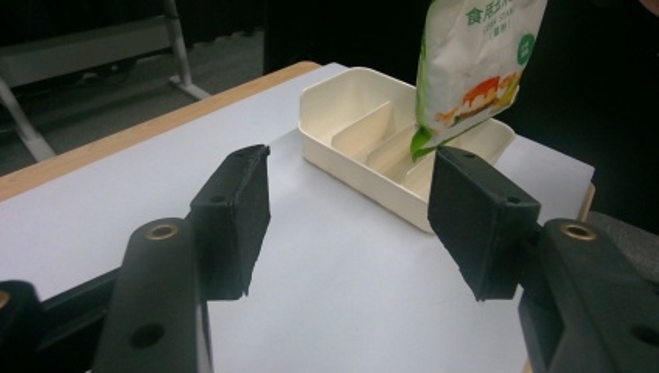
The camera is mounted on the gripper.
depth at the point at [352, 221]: 0.386 metres
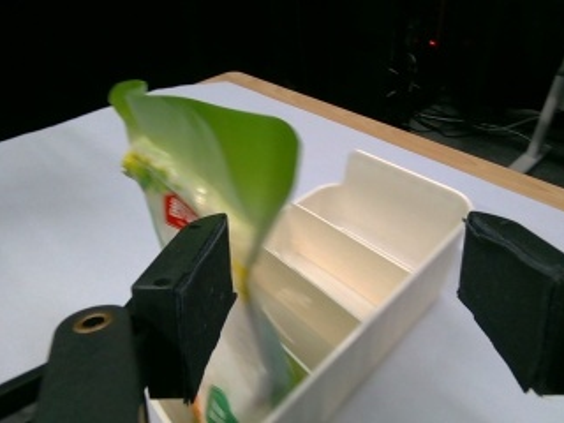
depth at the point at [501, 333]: 0.077 metres
